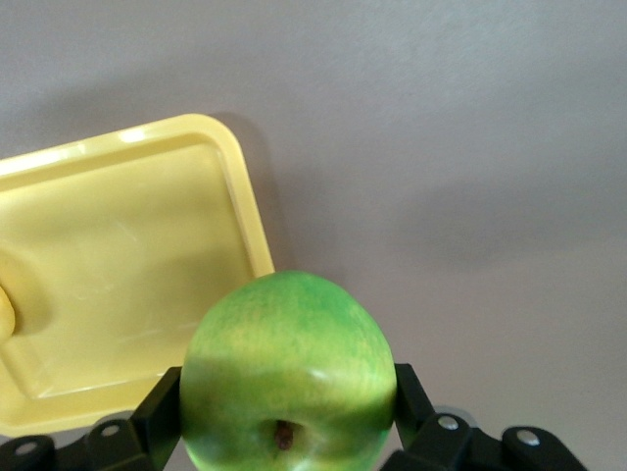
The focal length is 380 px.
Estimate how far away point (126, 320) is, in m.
0.369
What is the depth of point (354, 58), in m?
0.300
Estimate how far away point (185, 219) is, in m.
0.335
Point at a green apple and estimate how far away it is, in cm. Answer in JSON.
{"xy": [288, 377], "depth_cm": 11.3}
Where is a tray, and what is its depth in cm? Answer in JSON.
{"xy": [131, 228], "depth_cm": 33.9}
